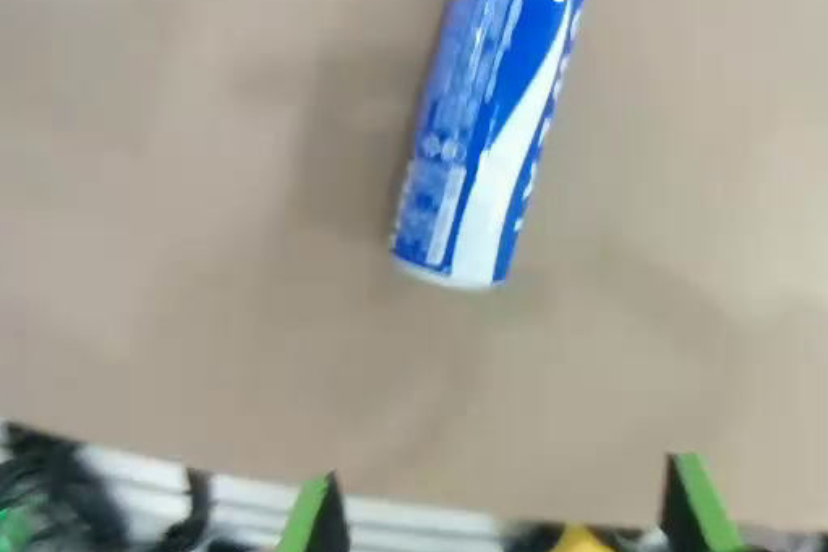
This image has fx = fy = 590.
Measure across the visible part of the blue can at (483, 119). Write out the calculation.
Real span ≈ 5.1 cm
Edges: (422, 103), (545, 137)
Span in pixels = sqrt((545 - 422)^2 + (137 - 103)^2) = 128 px
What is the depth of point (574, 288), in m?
0.30
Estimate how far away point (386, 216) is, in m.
0.26
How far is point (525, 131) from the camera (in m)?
0.22
